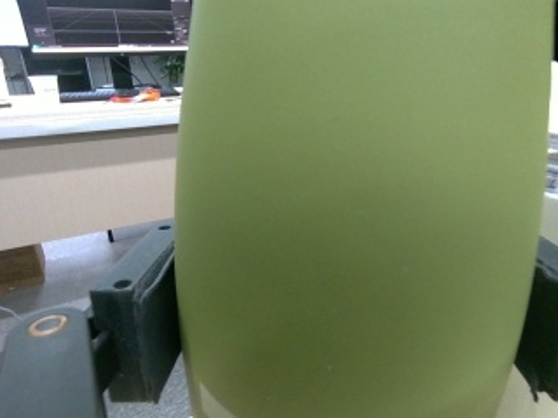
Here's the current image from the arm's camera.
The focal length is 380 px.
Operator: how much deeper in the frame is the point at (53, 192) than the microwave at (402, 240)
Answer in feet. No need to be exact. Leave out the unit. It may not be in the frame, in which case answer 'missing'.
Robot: missing
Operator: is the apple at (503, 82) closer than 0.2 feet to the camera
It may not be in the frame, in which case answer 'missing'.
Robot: missing
